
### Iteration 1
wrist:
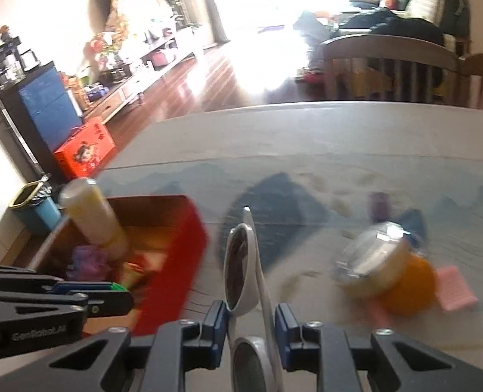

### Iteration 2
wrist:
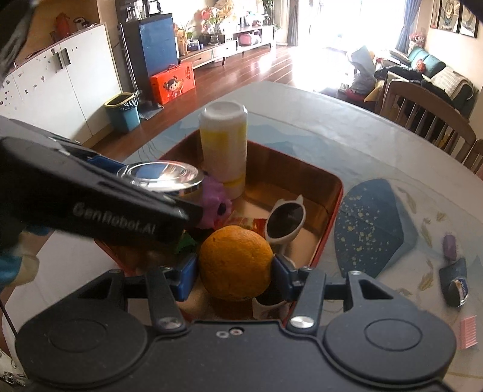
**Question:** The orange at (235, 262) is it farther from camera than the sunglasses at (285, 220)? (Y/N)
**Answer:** N

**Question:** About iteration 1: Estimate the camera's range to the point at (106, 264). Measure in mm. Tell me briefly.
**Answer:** It's about 344 mm away.

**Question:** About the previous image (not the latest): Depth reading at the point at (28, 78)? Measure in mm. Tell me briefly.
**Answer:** 1770 mm or so.

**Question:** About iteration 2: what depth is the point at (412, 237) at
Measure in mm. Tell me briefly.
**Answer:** That's 233 mm.

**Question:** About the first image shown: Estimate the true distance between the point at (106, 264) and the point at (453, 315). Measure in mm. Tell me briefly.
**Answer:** They're about 374 mm apart.

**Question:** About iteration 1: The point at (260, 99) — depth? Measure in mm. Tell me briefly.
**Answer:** Its depth is about 2677 mm.

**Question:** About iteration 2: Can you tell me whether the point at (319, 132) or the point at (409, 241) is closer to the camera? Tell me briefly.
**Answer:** The point at (409, 241).

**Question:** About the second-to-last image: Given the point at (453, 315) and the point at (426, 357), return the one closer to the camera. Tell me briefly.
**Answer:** The point at (426, 357) is in front.

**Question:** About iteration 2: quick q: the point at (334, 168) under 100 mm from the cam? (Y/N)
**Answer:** N

